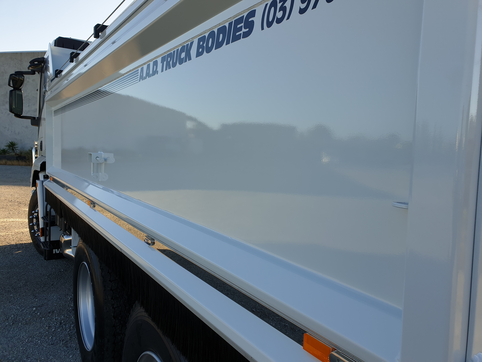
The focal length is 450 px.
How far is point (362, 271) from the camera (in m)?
1.501
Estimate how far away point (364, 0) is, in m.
1.503
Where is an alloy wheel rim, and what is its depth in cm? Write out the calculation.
Pixel: (86, 306)
Opposite edges: (83, 261), (88, 350)
Size in the image = √((88 − 83)² + (350 − 261)²) = 89 px
Real size ≈ 66.1 cm
Depth = focal length × real size ÷ size in the image = 450 × 66.1 ÷ 89 = 334.2 cm
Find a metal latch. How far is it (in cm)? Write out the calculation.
Pixel: (99, 164)
Opposite edges: (98, 180), (100, 152)
Size in the image = √((100 − 98)² + (180 − 152)²) = 28 px
Real size ≈ 19.2 cm
Depth = focal length × real size ÷ size in the image = 450 × 19.2 ÷ 28 = 308.6 cm
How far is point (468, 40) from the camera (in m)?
1.314
